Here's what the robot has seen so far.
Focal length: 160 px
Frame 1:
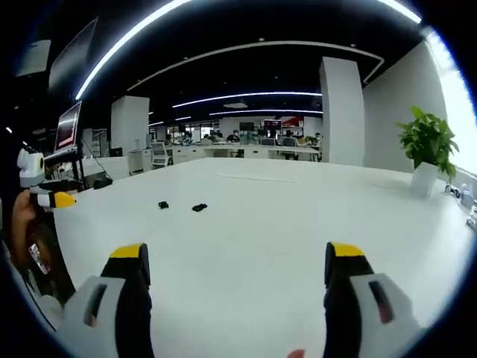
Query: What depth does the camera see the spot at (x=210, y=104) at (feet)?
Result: Approx. 17.1 ft.
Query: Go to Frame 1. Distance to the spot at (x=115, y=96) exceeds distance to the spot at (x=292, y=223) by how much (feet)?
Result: Approx. 10.7 ft.
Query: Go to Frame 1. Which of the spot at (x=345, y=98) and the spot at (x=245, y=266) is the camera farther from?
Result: The spot at (x=345, y=98).
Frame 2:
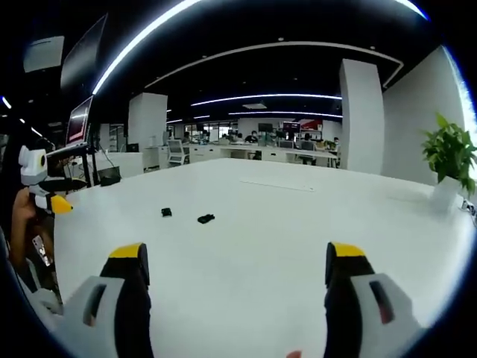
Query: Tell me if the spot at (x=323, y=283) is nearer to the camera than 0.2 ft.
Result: Nope.
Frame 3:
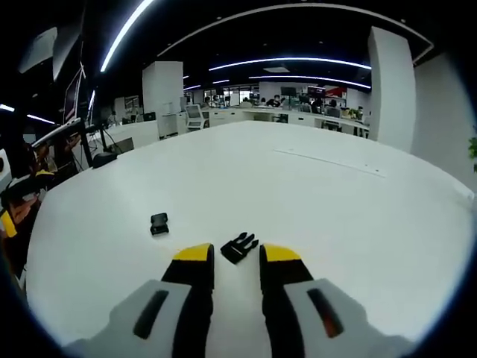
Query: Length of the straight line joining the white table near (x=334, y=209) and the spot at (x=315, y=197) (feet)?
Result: Approx. 0.1 ft.
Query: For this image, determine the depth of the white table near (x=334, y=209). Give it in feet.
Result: Approx. 0.6 ft.
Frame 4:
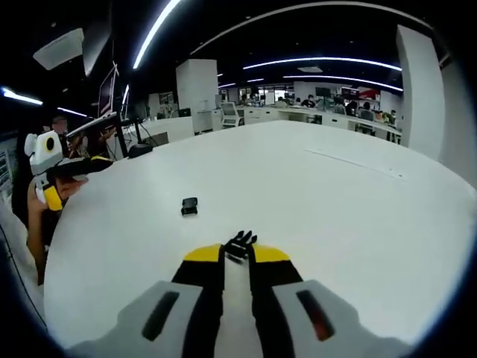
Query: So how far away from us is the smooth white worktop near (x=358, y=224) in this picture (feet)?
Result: Approx. 0.4 ft.
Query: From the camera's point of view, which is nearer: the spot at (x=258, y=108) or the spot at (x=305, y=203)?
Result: The spot at (x=305, y=203).
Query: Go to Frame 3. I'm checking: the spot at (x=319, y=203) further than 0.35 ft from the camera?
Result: Yep.
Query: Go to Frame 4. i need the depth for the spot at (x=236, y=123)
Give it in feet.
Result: Approx. 9.9 ft.
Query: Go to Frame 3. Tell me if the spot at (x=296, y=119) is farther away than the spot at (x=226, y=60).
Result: Nope.
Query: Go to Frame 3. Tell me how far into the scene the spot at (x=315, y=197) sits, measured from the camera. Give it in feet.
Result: Approx. 0.6 ft.
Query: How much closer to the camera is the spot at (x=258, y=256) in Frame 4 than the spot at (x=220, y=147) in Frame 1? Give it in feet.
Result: 9.3 ft.
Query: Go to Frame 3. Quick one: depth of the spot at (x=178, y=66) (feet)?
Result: Approx. 12.7 ft.
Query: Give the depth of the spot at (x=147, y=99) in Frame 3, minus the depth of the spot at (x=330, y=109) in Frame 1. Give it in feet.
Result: 5.5 ft.
